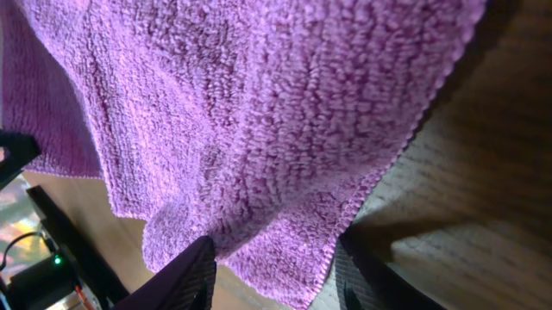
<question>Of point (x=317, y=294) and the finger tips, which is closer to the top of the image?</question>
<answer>The finger tips.</answer>
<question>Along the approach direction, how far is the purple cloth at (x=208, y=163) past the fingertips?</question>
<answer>0.032 meters.</answer>
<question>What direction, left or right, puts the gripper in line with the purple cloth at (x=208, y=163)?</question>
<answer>Left.</answer>
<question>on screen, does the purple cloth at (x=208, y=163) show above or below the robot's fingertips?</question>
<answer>Above.</answer>
